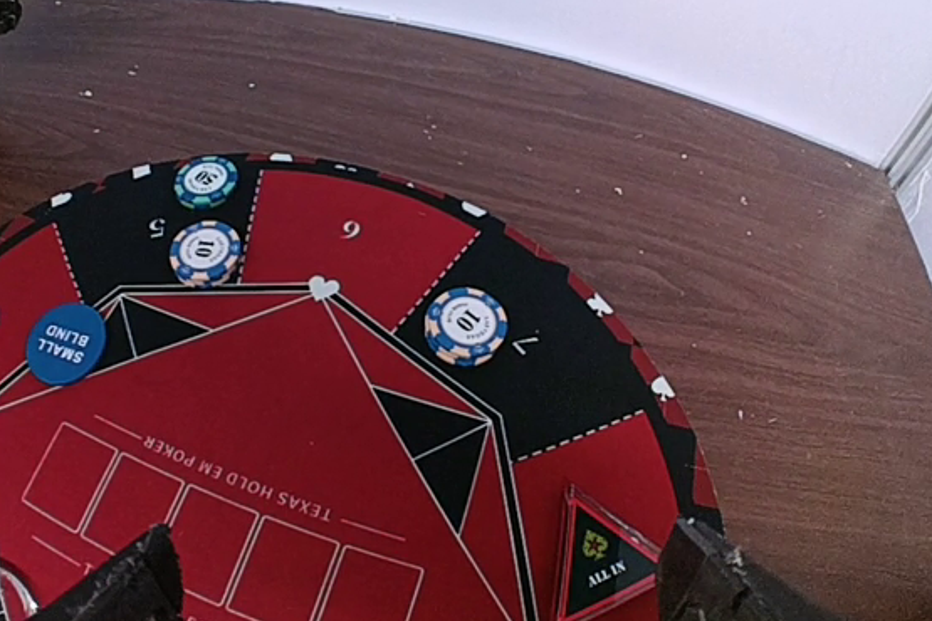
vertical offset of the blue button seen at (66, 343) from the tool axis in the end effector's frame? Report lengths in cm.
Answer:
Down: 5.4 cm.
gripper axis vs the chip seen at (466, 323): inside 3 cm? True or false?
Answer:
False.
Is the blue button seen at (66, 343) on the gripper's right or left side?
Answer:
Left.
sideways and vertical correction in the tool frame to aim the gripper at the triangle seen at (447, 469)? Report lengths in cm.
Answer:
Right: 1.2 cm; down: 9.6 cm.
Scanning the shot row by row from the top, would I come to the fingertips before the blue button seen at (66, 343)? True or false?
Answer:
False.
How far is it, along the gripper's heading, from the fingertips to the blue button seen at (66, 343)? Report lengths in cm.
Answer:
~15.6 cm.
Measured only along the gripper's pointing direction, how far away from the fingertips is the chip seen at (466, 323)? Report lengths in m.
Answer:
~0.187 m.
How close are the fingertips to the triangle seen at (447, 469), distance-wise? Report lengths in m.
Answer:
~0.159 m.
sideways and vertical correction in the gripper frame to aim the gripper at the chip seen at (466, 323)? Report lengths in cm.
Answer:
Right: 2.3 cm; down: 5.4 cm.
